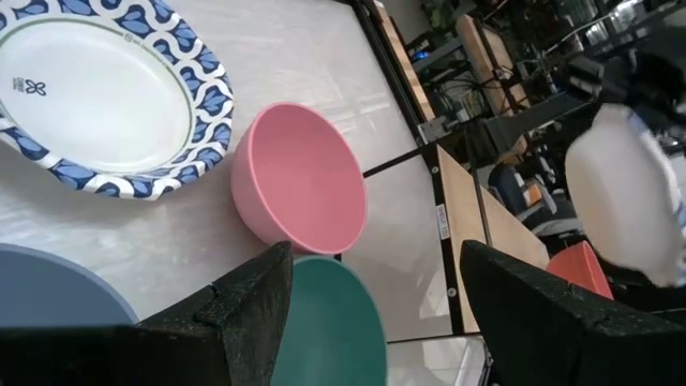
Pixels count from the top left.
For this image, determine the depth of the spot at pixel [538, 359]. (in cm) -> 7.0 centimeters
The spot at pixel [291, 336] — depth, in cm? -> 33.0 centimeters
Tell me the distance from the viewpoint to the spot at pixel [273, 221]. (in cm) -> 28.0 centimeters
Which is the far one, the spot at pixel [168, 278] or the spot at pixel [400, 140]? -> The spot at pixel [400, 140]
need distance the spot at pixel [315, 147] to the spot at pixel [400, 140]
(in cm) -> 32.3 centimeters
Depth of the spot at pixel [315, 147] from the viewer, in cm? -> 38.9 centimeters
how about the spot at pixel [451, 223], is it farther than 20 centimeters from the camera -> Yes
